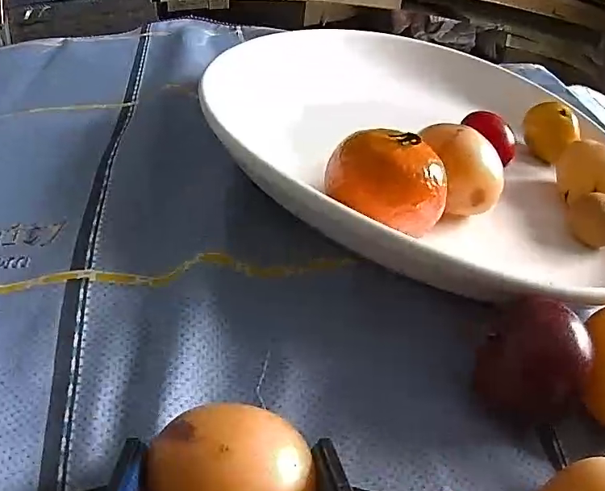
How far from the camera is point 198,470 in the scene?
93mm

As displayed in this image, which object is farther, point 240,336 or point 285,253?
point 285,253

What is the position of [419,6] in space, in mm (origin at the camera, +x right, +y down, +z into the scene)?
(343, -682, 1267)

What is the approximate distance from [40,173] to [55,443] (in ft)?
0.48

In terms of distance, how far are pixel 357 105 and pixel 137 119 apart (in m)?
0.13

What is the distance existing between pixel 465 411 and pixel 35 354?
14.0 centimetres

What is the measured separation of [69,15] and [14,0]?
0.15m

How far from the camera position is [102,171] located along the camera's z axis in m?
0.22

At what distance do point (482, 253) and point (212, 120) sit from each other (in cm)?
12.2

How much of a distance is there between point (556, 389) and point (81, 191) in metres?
0.20

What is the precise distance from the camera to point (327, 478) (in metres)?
0.10

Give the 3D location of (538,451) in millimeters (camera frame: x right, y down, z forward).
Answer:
(79, 62, 138)

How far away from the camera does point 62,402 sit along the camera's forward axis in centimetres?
12.9

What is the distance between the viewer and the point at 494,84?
32.9cm

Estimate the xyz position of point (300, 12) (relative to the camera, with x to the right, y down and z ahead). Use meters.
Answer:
(0.013, -0.625, 1.226)

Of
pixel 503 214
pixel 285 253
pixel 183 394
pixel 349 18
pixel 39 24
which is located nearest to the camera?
pixel 183 394

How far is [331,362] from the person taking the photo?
15.3 cm

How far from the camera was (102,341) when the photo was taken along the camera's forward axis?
147 mm

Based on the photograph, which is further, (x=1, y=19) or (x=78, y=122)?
(x=1, y=19)

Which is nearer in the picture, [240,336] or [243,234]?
[240,336]

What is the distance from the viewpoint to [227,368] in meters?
0.14

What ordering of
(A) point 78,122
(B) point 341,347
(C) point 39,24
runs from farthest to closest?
1. (C) point 39,24
2. (A) point 78,122
3. (B) point 341,347

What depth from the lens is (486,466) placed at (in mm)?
132
